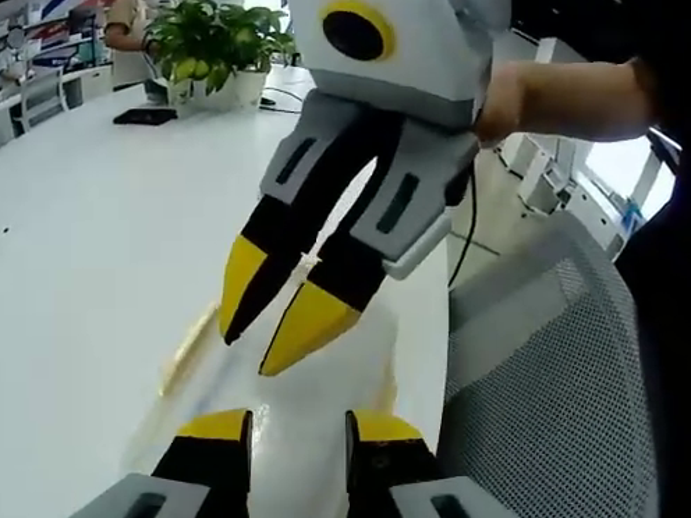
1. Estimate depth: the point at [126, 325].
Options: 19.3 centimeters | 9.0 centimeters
19.3 centimeters
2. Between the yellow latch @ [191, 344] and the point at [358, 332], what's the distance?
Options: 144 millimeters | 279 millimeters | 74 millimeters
144 millimeters
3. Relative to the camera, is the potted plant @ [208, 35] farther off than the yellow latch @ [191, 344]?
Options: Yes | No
Yes
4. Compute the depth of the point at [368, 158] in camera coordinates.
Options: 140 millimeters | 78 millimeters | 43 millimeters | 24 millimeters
140 millimeters
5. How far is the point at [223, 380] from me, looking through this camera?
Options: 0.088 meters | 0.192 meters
0.192 meters
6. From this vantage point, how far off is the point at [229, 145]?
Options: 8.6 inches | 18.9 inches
18.9 inches
